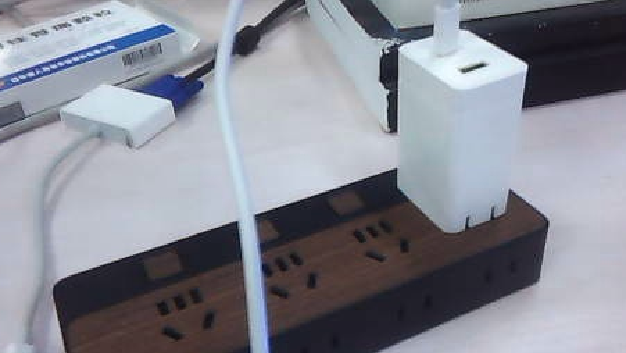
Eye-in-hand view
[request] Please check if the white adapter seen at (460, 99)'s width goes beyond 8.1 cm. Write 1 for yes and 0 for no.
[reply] 0
